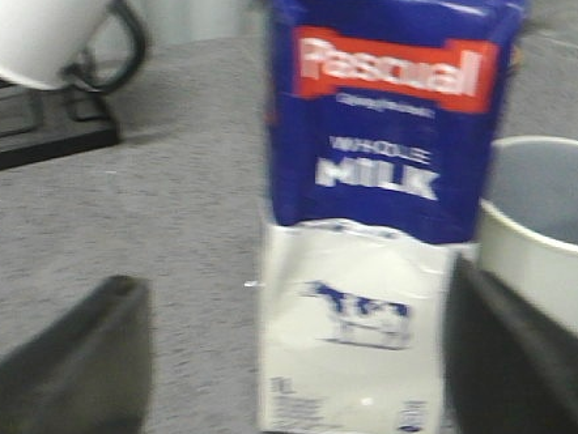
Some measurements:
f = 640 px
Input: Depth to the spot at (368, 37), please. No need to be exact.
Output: 173 mm
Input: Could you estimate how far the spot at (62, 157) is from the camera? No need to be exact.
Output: 455 mm
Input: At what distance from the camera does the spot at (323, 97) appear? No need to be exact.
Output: 183 mm
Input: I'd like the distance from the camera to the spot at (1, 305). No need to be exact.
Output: 343 mm
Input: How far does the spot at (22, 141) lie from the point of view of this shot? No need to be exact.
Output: 459 mm
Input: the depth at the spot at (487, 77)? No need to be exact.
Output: 176 mm
